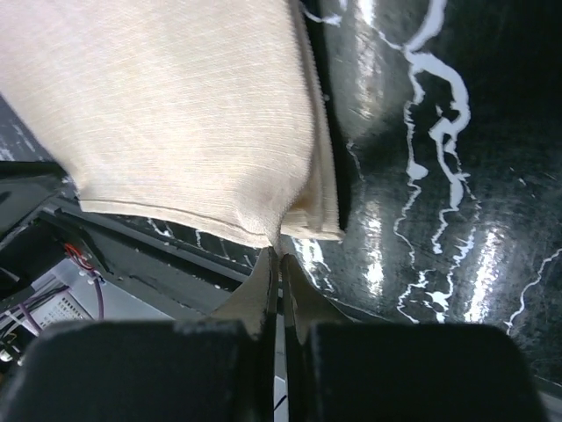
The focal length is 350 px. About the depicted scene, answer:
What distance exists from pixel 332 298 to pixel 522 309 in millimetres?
100

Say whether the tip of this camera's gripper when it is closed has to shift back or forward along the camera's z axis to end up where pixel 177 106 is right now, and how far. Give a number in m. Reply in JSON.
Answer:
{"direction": "forward", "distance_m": 0.024}

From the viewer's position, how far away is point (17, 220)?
0.263 m

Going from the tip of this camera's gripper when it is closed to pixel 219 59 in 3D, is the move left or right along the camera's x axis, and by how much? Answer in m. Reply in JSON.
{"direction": "left", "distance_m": 0.025}

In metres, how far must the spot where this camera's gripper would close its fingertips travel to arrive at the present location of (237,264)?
0.108

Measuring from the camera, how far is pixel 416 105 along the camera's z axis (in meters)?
0.112

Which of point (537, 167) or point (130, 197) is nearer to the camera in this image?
point (537, 167)

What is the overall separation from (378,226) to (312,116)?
58 mm

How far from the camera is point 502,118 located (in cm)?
10.0

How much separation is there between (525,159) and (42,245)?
20.32 inches

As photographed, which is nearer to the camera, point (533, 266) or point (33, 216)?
point (533, 266)

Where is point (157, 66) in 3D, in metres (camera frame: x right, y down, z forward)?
(-0.061, -0.071, 0.163)

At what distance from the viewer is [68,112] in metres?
0.233

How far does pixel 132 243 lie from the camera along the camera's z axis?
1.161 feet

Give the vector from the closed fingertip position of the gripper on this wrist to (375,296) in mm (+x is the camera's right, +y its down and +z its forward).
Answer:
(51, 25, 37)

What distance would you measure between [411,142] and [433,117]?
12 mm

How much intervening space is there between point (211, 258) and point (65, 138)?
142mm

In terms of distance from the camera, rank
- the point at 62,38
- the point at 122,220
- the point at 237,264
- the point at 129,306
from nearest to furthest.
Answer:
the point at 62,38 → the point at 237,264 → the point at 122,220 → the point at 129,306

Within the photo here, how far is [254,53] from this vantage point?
129 millimetres

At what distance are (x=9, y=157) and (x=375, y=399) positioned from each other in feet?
1.656

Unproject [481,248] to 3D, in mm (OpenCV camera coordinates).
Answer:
(76, 13, 131)

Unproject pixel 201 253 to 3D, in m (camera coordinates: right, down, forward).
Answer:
(-0.067, 0.031, 0.277)

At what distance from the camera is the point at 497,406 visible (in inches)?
1.13

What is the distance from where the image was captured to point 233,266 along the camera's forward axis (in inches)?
10.39

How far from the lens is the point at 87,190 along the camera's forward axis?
285 mm

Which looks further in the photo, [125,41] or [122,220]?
[122,220]

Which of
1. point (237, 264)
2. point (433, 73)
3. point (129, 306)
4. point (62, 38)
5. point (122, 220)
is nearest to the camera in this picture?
point (433, 73)
